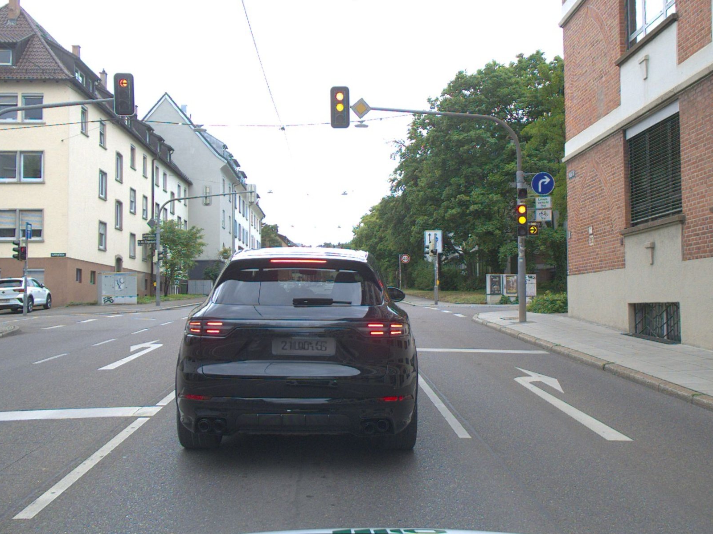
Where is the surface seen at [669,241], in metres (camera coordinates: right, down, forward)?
(6.11, -0.46, 14.09)

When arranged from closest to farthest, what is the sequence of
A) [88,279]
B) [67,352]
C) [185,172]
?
[67,352] < [88,279] < [185,172]

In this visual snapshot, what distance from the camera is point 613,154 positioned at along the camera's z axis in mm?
16875

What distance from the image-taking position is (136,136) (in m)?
48.5

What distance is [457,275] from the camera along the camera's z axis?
203 feet

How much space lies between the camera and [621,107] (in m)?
16.2

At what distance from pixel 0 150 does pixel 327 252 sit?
119 ft

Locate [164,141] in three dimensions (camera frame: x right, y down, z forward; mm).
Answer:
(-16077, -10003, 60143)

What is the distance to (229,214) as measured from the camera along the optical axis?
243ft

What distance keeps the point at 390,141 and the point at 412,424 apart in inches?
2036

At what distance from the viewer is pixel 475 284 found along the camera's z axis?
51.3m

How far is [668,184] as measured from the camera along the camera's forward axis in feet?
47.5

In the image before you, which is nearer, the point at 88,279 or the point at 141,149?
the point at 88,279

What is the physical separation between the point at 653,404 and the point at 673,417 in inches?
31.7

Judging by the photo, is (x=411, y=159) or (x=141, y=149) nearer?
(x=411, y=159)

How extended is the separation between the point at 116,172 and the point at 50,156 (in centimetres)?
811

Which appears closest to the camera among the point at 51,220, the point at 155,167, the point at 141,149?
the point at 51,220

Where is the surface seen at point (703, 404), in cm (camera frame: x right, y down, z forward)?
(408, 154, 849)

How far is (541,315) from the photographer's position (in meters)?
20.9

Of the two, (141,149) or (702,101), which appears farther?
(141,149)

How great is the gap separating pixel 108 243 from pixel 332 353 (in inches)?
1609

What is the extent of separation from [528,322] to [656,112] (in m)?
6.29

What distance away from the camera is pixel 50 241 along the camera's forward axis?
120 ft
